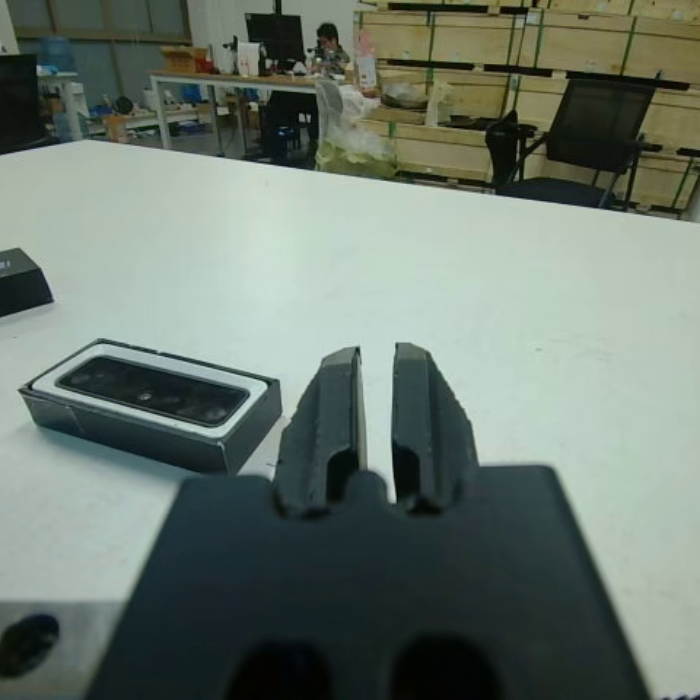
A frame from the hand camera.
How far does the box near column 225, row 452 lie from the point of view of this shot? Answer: It's 7.0 inches away.
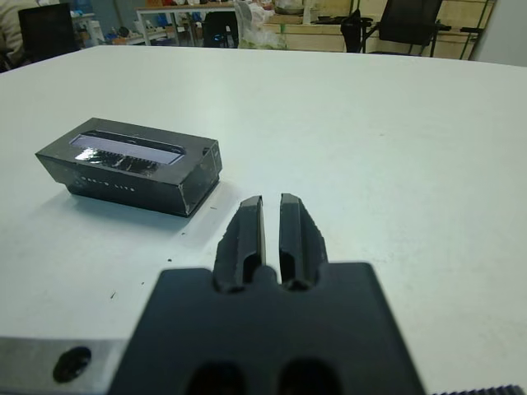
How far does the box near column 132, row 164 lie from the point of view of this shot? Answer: It's 6.3 inches away.
